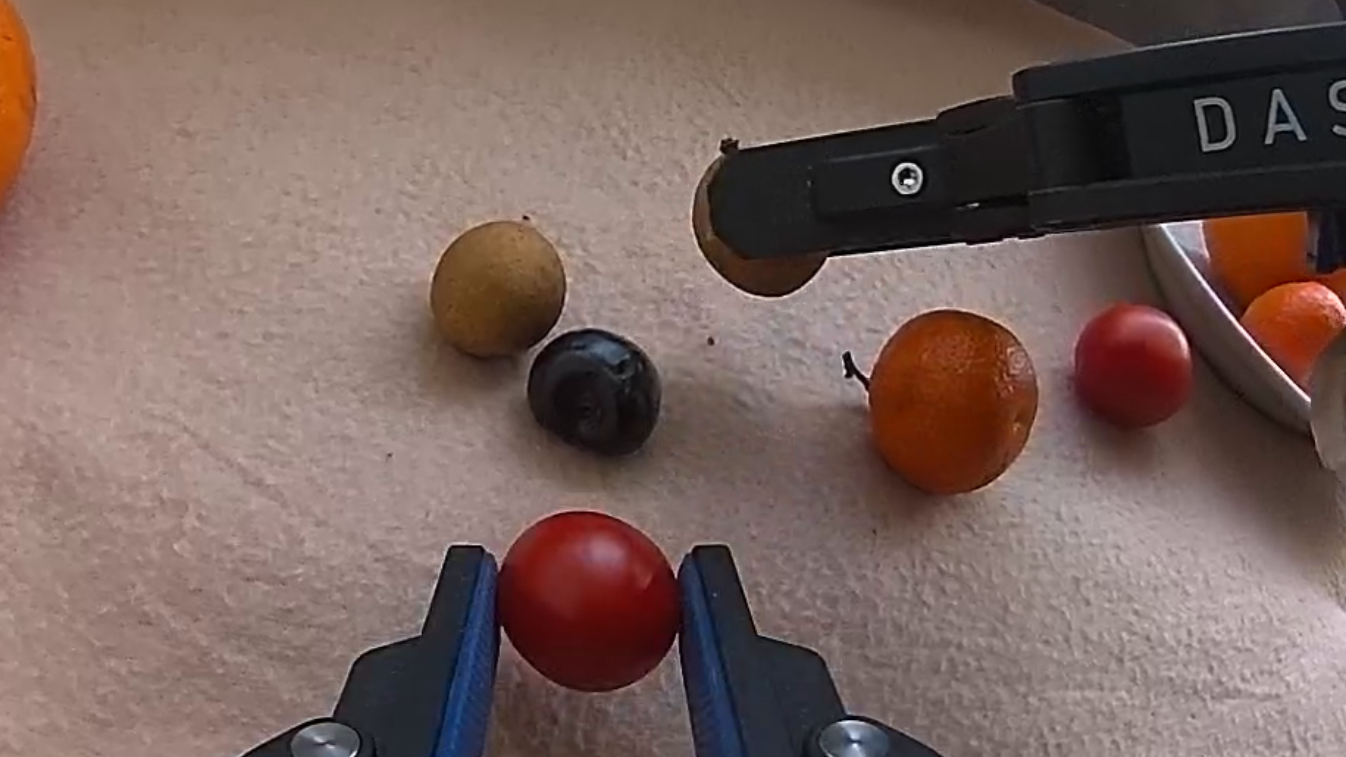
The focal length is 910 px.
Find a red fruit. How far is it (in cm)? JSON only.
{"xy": [587, 587], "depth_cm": 11.1}
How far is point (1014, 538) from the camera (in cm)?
17.2
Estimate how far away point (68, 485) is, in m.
0.126
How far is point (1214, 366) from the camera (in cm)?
23.4
